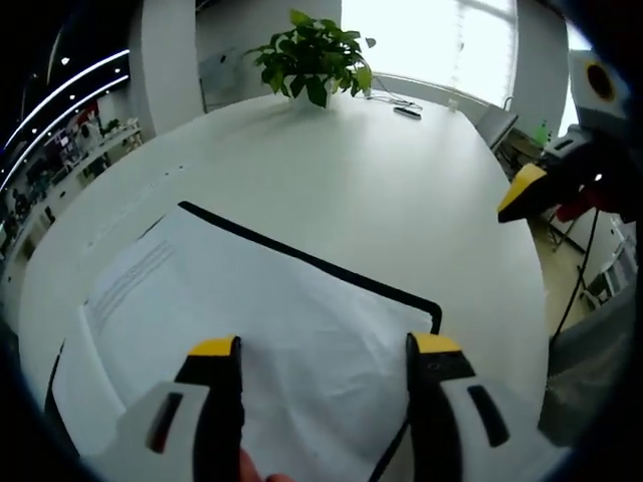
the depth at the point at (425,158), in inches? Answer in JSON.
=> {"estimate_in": 13.3}
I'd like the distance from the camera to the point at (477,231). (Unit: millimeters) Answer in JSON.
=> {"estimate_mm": 204}
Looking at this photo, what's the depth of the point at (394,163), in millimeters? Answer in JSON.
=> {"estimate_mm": 311}
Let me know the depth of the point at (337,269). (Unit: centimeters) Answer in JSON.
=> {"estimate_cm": 16.8}
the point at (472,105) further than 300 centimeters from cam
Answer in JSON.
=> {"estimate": false}
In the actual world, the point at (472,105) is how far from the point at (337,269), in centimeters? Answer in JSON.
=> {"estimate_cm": 226.8}
